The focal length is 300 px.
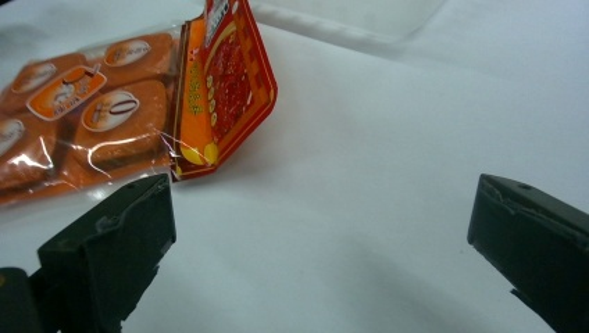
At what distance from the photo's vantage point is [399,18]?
24.2 centimetres

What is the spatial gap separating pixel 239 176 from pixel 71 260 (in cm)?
12.9

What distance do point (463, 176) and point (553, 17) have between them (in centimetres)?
16.4

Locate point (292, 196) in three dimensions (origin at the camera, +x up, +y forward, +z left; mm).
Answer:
(-17, 170, 1)

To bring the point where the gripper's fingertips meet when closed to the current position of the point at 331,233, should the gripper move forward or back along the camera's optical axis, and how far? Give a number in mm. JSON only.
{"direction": "forward", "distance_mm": 42}

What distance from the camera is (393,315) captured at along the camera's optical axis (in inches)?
5.09

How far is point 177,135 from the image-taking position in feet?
0.609

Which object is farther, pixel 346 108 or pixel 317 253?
pixel 346 108

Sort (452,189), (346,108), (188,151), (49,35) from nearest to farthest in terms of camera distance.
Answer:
1. (452,189)
2. (188,151)
3. (346,108)
4. (49,35)

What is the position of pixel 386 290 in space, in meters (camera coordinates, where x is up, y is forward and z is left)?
(-0.056, 0.135, -0.042)

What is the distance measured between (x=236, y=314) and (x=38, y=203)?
0.155 m

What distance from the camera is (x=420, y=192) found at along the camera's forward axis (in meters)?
0.159

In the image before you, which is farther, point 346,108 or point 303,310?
point 346,108

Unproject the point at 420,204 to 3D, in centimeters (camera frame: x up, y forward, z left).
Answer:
(-2.0, 15.5, -6.5)

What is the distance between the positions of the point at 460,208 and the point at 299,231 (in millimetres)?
82

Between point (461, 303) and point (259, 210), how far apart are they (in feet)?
0.345

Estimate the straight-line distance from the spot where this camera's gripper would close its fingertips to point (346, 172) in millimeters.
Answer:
64

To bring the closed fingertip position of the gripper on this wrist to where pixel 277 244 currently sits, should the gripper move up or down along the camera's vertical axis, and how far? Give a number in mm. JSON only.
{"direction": "down", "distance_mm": 34}

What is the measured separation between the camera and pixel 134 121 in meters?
0.191

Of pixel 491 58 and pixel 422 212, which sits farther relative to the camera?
pixel 491 58

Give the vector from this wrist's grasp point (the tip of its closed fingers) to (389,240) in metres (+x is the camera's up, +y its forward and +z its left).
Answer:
(-0.030, 0.035, -0.038)

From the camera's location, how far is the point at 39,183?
7.36 inches

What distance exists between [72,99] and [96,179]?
6.7 centimetres

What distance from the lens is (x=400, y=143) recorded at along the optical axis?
0.178 meters

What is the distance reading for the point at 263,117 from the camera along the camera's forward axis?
144 millimetres

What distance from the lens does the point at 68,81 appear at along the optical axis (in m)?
0.226

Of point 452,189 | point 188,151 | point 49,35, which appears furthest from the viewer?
point 49,35
